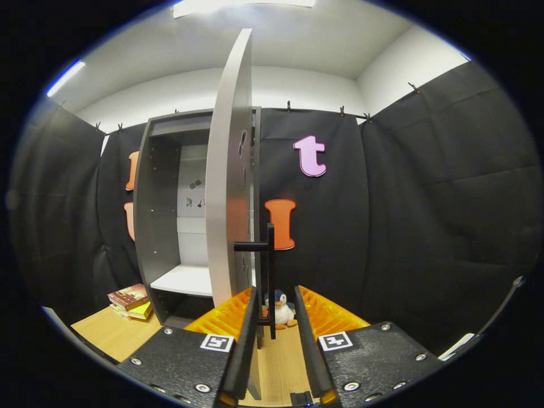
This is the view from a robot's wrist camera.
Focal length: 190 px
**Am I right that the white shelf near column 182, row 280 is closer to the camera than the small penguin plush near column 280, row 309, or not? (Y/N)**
Y

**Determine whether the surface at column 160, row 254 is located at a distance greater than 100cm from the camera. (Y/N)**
N

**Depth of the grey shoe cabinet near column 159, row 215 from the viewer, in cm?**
57.9cm

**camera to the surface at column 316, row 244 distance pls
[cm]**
96.5cm

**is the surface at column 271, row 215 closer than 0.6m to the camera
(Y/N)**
N

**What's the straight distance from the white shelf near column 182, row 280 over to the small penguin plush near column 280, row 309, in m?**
0.400m

